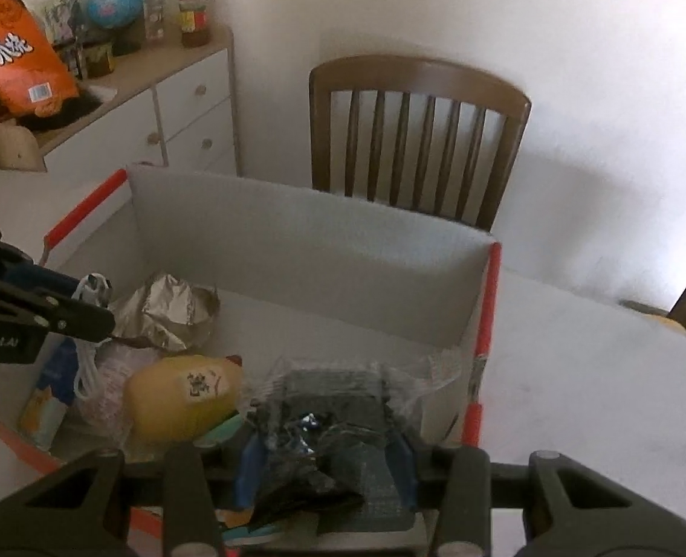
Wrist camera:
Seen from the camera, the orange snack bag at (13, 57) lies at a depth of 0.456 m.
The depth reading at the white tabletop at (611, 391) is 0.310 m.
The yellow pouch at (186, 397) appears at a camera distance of 0.221 m.
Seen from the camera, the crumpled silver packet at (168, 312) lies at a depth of 0.298 m.
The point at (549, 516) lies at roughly 0.063 m from the camera.
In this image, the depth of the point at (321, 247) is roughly 0.306 m.
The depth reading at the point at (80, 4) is 0.795 m.
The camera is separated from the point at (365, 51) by 0.901 m.
